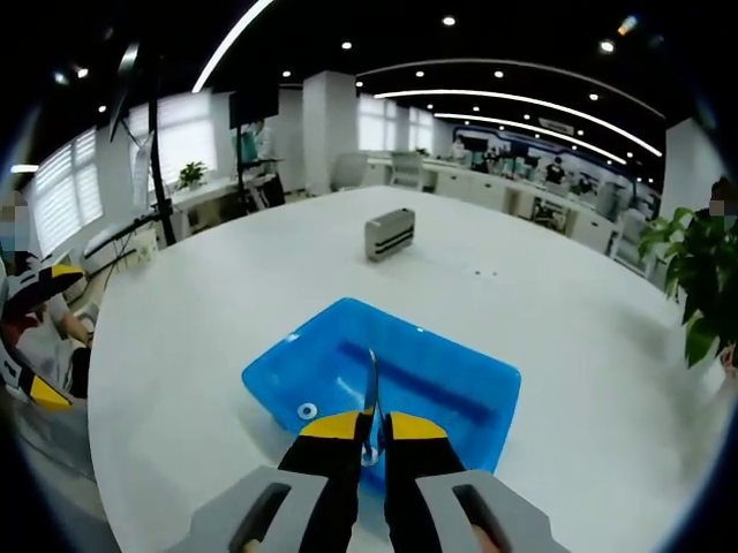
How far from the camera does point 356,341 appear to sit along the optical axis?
0.23 m

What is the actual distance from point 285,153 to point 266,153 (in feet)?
9.34

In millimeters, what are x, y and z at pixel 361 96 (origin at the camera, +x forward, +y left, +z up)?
(3817, 217, 4087)

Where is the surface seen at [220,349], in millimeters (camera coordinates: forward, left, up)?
(231, 168, -62)

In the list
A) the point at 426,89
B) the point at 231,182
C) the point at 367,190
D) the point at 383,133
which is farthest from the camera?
the point at 383,133

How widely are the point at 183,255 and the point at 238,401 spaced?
0.46m

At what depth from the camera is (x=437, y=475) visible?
0.06m

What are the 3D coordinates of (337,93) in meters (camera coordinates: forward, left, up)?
(2.904, 0.555, 3.202)

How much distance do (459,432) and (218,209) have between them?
109.10 inches

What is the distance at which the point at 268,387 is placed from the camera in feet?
0.53

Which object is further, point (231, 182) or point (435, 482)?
point (231, 182)

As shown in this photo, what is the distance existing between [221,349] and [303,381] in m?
0.11

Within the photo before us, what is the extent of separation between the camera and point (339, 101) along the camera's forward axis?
303.0 centimetres

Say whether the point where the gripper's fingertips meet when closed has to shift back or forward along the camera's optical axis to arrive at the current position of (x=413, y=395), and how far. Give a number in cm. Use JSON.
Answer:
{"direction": "forward", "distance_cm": 7.0}

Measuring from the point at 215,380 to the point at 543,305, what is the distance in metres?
0.44

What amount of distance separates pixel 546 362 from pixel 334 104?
13.903 feet

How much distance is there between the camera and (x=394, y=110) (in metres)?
4.47

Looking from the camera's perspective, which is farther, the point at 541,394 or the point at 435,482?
the point at 541,394

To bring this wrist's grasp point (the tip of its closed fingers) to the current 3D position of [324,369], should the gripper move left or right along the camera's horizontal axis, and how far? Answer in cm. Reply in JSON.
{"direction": "left", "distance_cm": 4.8}

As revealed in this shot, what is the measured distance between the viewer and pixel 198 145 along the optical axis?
2614 millimetres

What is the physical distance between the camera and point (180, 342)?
0.23 m

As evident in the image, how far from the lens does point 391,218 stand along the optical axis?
393 millimetres

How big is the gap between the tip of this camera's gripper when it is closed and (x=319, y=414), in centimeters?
7.9

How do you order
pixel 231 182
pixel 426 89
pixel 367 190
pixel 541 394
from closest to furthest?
1. pixel 541 394
2. pixel 367 190
3. pixel 231 182
4. pixel 426 89

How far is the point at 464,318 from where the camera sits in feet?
0.94

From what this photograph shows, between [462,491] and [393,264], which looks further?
[393,264]

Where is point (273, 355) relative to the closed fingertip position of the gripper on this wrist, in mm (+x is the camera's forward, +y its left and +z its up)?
(43, 77, 16)
